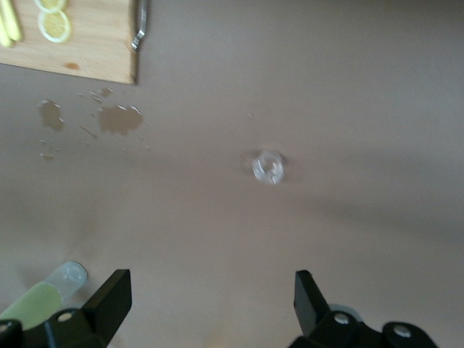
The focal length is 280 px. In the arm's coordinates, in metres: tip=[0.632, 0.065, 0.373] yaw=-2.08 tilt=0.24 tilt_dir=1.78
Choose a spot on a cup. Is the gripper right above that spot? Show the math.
Cup: pixel (269, 167)
Spot straight below the gripper: (262, 152)
Gap right in the image ~ 0.012 m
Gap up in the image ~ -0.027 m
Image right, in the arm's axes = (cos(yaw), sin(yaw)) = (cos(-2.08), sin(-2.08)) = (-0.487, -0.873)
Image up, in the arm's axes = (-sin(yaw), cos(yaw)) = (0.873, -0.487)
Move = gap right * image right + gap up * image up = 0.012 * (-0.487, -0.873) + (-0.027) * (0.873, -0.487) = (-0.029, 0.003) m
Target = tip + move = (0.632, 0.065) + (-0.029, 0.003) = (0.603, 0.068) m
Distance to move = sqrt((-0.029)**2 + 0.003**2) = 0.029 m
Lined up (within 0.02 m)? 0.029 >= 0.02, so no
